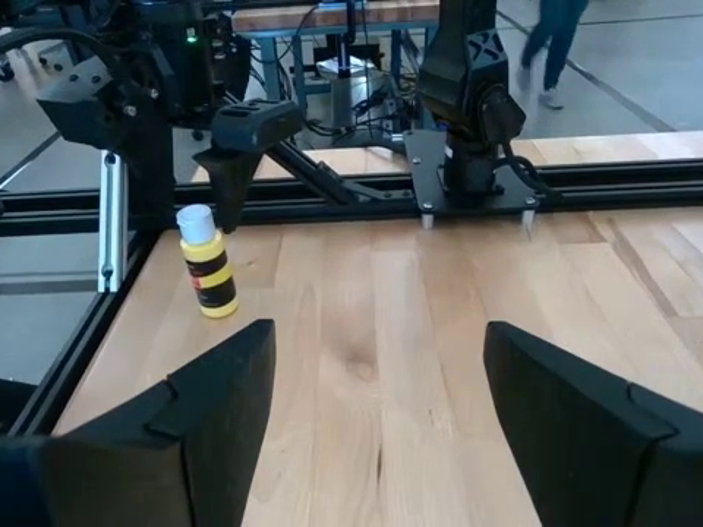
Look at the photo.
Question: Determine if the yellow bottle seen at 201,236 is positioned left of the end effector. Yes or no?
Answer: yes

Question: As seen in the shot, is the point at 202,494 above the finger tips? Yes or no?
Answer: no

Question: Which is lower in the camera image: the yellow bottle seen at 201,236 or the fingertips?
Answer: the fingertips

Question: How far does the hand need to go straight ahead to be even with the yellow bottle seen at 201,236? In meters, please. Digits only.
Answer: 0.260

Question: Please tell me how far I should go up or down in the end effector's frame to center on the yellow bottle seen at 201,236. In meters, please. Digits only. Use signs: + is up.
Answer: -0.058

